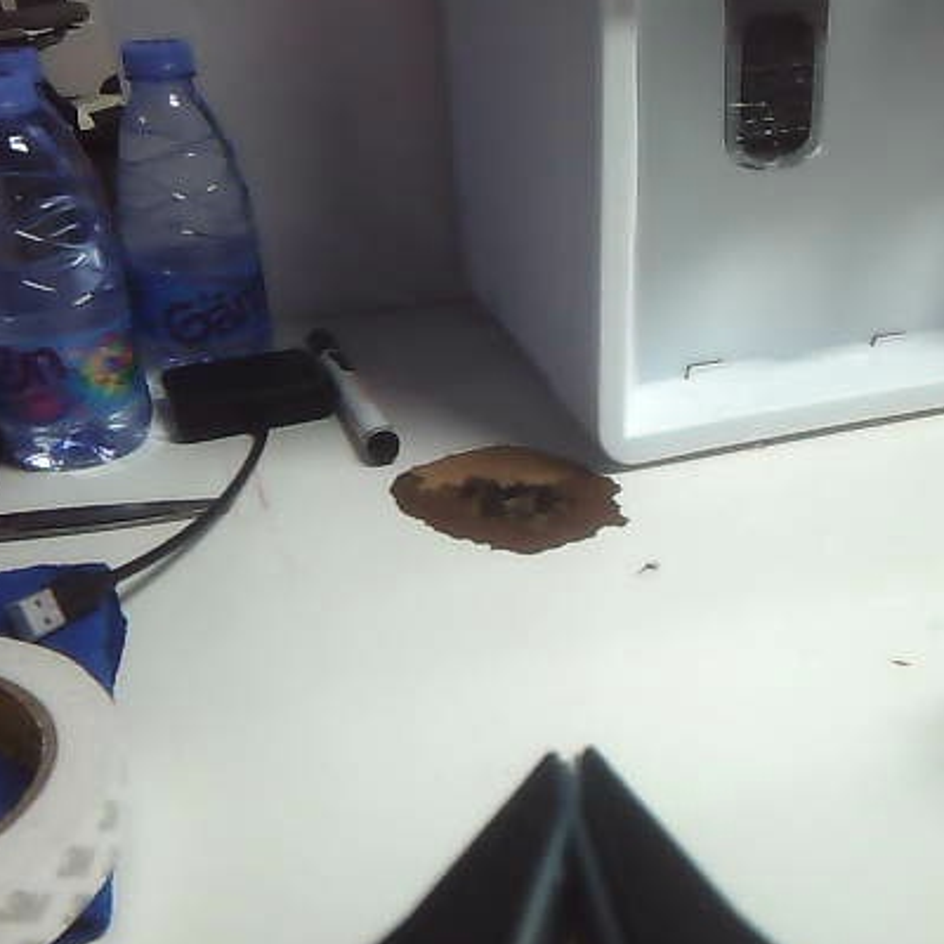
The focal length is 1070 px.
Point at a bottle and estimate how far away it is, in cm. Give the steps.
Pixel: (36, 244)
Edges: (2, 76), (78, 465)
Span in the image = √((78 − 2)² + (465 − 76)²) = 396 px
Physical span ≈ 16.2 cm
Depth = focal length × physical span / span in the image = 1070 × 16.2 / 396 = 43.8 cm
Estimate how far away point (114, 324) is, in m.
0.475
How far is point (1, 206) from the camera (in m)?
0.441
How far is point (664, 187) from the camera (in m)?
0.445
